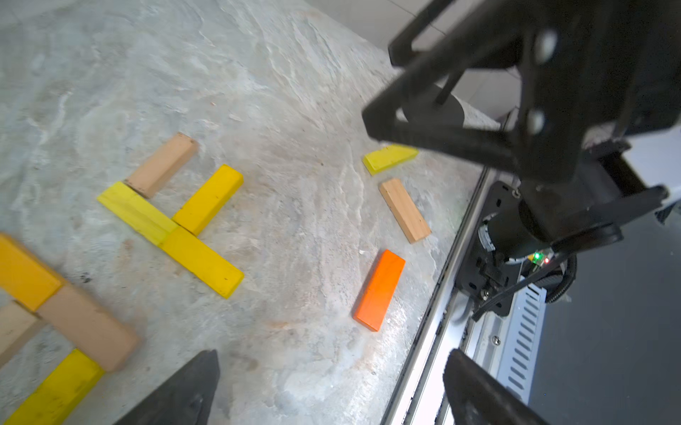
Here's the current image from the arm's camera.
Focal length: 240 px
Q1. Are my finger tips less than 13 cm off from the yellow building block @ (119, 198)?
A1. no

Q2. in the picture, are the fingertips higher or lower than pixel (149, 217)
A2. lower

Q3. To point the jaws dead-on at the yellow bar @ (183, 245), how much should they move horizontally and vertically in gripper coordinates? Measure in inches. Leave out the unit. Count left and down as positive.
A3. 6.2, 1.9

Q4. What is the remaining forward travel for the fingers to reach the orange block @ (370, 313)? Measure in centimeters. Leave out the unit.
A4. 13.3

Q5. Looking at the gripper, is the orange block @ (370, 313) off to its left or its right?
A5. right

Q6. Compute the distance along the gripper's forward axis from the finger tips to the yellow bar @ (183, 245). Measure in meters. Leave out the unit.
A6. 0.156

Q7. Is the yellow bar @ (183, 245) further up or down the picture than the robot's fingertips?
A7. up

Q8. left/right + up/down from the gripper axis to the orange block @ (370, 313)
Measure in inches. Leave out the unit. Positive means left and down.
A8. -1.7, 4.6

